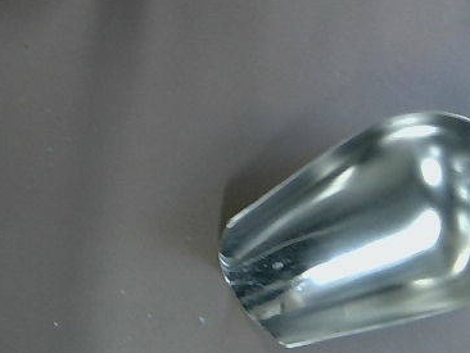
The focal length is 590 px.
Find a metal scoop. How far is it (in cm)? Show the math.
Pixel: (401, 226)
Edge pixels: (398, 117), (446, 310)
Apparent size = sqrt((446 - 398)**2 + (310 - 117)**2) = 199 px
Actual size ~ 9.7 cm
Depth = focal length * actual size / apparent size = 590 * 9.7 / 199 = 28.8 cm
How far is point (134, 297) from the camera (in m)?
0.31
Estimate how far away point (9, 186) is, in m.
0.30
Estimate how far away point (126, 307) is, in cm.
30.7
